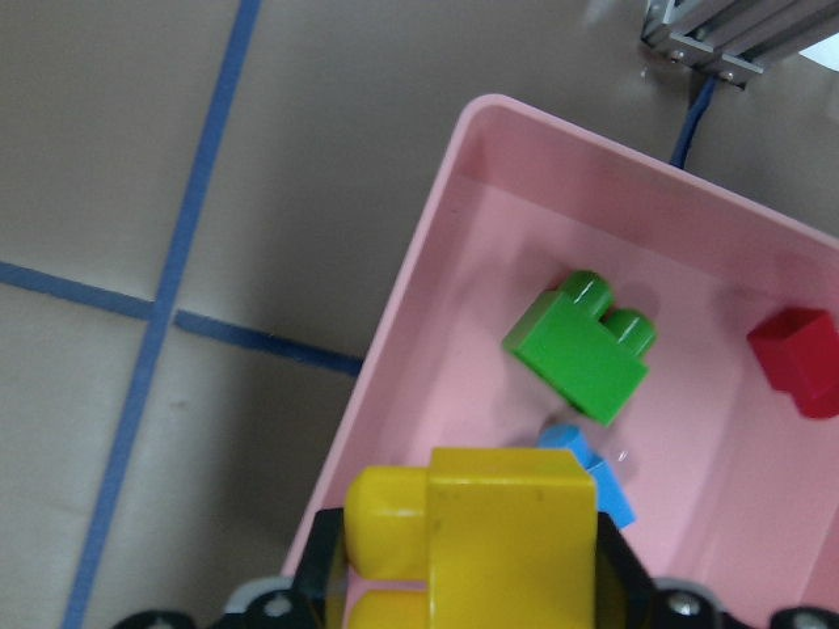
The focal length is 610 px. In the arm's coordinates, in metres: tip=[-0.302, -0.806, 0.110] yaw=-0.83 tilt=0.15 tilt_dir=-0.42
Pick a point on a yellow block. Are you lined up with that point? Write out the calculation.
Yellow block: at (488, 543)
Where the gripper would land: (469, 534)
Error right in the image ≈ 0.000 m
Error up in the image ≈ 0.007 m
Image right, in the arm's axes = (cos(yaw), sin(yaw)) = (cos(-0.83), sin(-0.83)) = (0.675, -0.738)
Image up, in the arm's axes = (-sin(yaw), cos(yaw)) = (0.738, 0.675)
Move = error right × image right + error up × image up = 0.000 × (0.675, -0.738) + 0.007 × (0.738, 0.675) = (0.005, 0.005) m
Target = tip + move = (-0.302, -0.806) + (0.005, 0.005) = (-0.297, -0.801) m
Length of the move = √(0.005² + 0.005²) = 0.007 m
Lined up (within 0.02 m)? 0.007 < 0.02, so yes
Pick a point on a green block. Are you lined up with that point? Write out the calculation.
Green block: at (584, 351)
Where the gripper would land: (469, 534)
Error right in the image ≈ 0.078 m
Error up in the image ≈ 0.035 m
Image right, in the arm's axes = (cos(yaw), sin(yaw)) = (cos(-0.83), sin(-0.83)) = (0.675, -0.738)
Image up, in the arm's axes = (-sin(yaw), cos(yaw)) = (0.738, 0.675)
Move = error right × image right + error up × image up = 0.078 × (0.675, -0.738) + 0.035 × (0.738, 0.675) = (0.078, -0.034) m
Target = tip + move = (-0.302, -0.806) + (0.078, -0.034) = (-0.224, -0.840) m
Length of the move = √(0.078² + (-0.034)²) = 0.085 m
Lined up (within 0.02 m)? 0.085 ≥ 0.02, so no
